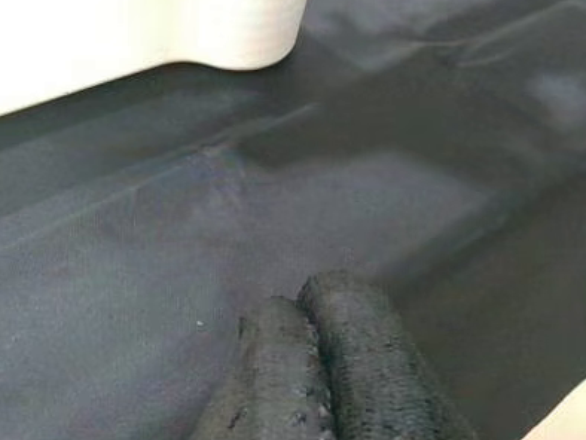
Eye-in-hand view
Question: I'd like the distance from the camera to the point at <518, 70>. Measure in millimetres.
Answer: 268 millimetres

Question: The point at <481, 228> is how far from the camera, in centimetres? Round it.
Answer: 21 centimetres

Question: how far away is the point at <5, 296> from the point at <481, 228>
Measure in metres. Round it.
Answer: 0.15 metres

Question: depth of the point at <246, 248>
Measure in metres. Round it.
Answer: 0.19 metres

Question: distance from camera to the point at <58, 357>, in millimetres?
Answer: 152 millimetres

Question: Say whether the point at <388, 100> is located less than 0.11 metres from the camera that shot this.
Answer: no

